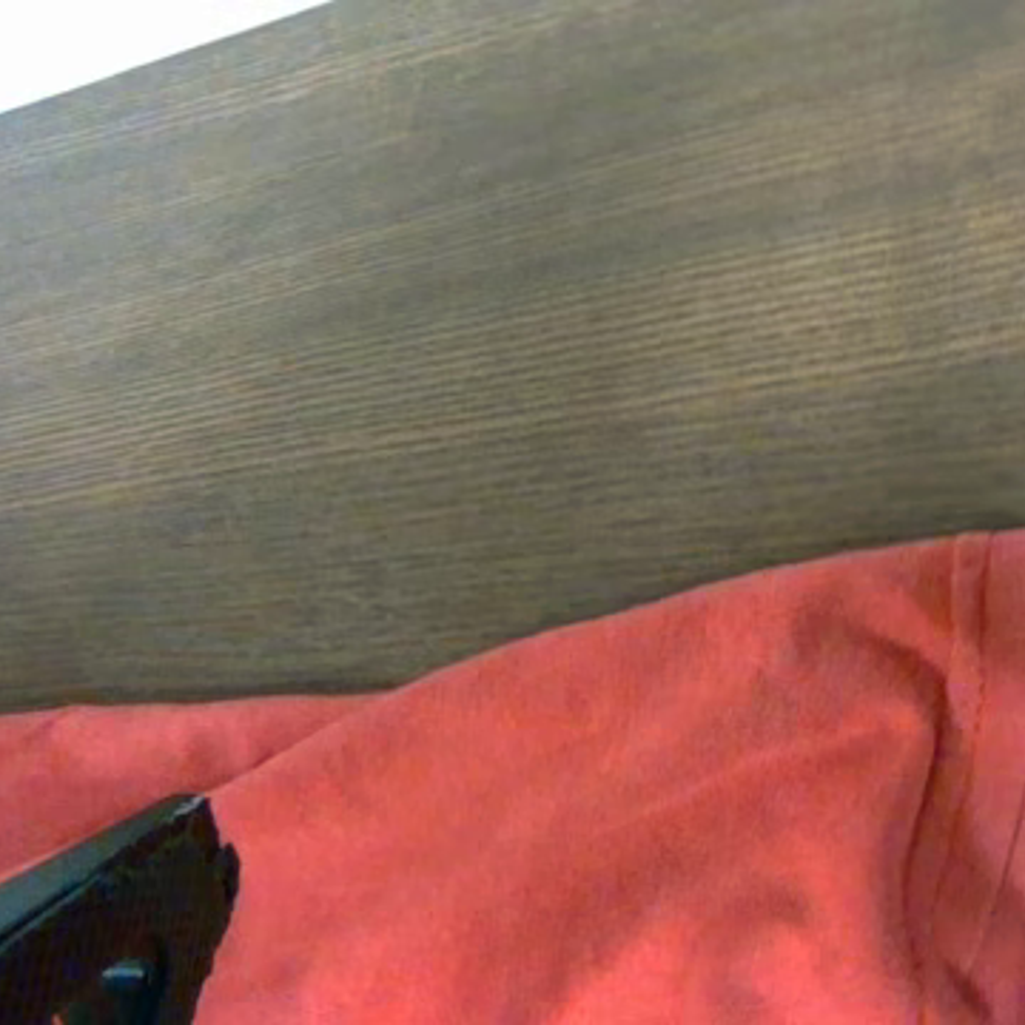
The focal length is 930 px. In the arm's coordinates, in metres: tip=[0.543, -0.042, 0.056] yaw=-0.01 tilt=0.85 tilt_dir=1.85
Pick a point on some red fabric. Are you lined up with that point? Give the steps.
Red fabric: at (727, 810)
Spot straight below the gripper: (768, 859)
Error right in the picture ≈ -0.007 m
Error up in the picture ≈ 0.008 m
Picture right, in the arm's axes = (cos(yaw), sin(yaw)) = (cos(-0.01), sin(-0.01)) = (1.000, -0.010)
Picture up, in the arm's axes = (-sin(yaw), cos(yaw)) = (0.010, 1.000)
Move = error right × picture right + error up × picture up = -0.007 × (1.000, -0.010) + 0.008 × (0.010, 1.000) = (-0.007, 0.008) m
Target = tip + move = (0.543, -0.042) + (-0.007, 0.008) = (0.536, -0.034) m
Distance to move = √((-0.007)² + 0.008²) = 0.011 m
Lined up (within 0.02 m)? 0.011 < 0.02, so yes
